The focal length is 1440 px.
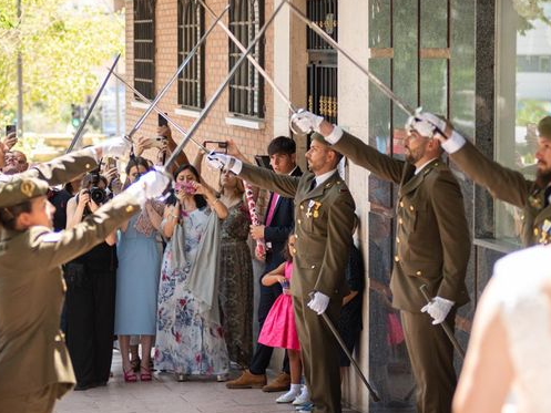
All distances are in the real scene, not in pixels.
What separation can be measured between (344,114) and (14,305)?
415 cm

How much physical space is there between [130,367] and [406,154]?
3708mm

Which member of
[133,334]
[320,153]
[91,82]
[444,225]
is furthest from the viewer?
[91,82]

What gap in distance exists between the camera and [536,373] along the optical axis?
3093mm

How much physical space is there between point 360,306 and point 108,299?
6.64 ft

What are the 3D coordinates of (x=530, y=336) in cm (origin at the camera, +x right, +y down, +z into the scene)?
(55, 28, 309)

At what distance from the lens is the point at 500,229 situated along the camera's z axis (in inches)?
300

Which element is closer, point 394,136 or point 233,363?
point 394,136

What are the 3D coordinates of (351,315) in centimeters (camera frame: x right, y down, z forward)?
(48, 68, 909)

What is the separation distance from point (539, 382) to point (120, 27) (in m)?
39.1

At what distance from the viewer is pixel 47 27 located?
3552 cm

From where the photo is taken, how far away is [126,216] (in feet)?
19.1

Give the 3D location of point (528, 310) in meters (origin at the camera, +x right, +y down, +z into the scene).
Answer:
(0.54, 0.22, 3.10)

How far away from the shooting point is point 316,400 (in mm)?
8670

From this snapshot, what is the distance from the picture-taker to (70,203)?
32.0 feet

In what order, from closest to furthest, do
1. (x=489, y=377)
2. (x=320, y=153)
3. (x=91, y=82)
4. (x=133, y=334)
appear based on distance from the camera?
(x=489, y=377) → (x=320, y=153) → (x=133, y=334) → (x=91, y=82)

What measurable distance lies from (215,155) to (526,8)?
206cm

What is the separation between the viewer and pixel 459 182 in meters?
7.81

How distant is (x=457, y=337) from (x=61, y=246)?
2.78m

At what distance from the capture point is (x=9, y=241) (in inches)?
224

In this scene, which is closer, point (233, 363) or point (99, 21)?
point (233, 363)

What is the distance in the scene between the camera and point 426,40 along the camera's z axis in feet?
26.8

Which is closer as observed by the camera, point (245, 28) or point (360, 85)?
point (360, 85)
